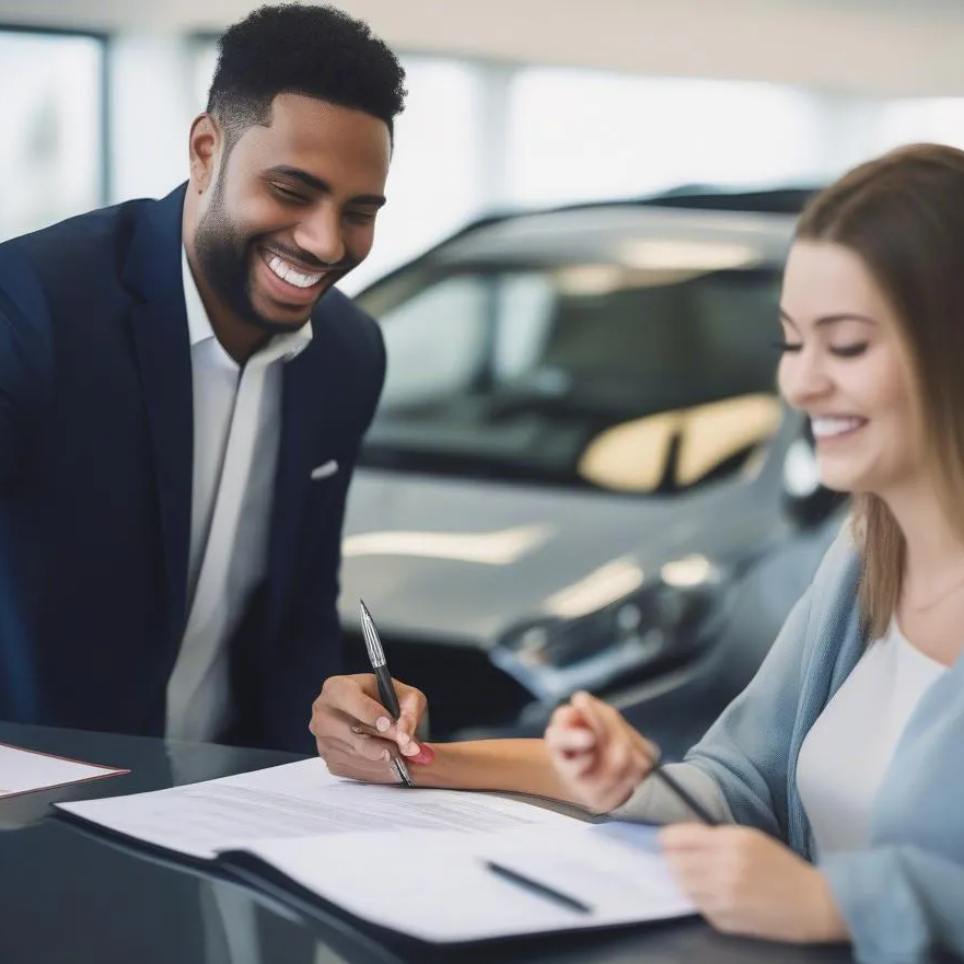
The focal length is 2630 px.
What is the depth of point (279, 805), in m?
1.893
